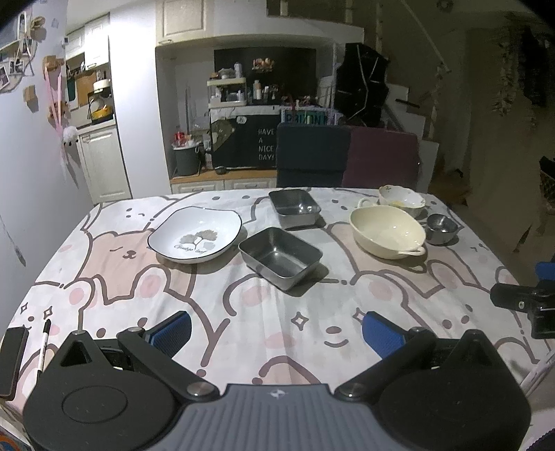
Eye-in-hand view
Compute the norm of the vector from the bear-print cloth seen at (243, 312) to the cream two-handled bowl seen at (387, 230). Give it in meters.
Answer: about 0.399 meters
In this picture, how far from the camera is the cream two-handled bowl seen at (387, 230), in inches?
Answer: about 23.1 inches
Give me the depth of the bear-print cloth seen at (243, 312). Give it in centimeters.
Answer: about 40.8 centimeters
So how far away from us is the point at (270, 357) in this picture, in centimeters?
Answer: about 34.3 centimeters
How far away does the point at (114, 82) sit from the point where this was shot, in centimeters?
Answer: about 150.0 centimeters
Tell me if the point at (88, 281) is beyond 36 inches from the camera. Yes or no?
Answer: no
